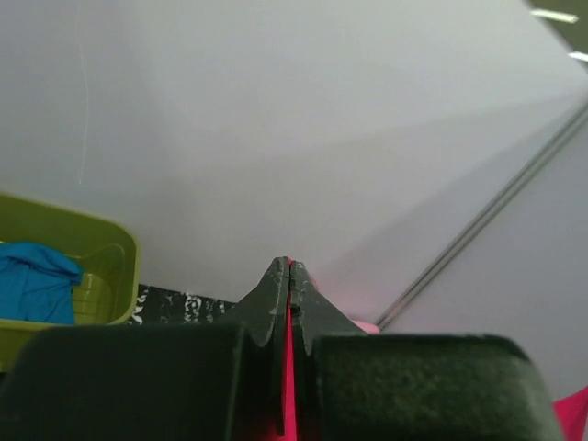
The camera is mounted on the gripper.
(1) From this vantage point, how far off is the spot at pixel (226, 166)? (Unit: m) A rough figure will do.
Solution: Estimated at 0.73 metres.
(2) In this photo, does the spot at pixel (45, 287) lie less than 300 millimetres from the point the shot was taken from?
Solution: no
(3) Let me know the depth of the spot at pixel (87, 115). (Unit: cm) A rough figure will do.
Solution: Looks like 60 centimetres.
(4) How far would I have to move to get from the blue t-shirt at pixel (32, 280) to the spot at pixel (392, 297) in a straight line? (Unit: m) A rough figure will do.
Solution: They're about 0.96 metres apart.
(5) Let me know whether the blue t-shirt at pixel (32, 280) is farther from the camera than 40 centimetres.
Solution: yes
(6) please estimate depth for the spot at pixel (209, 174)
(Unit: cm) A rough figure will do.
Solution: It's roughly 73 centimetres from the lens.
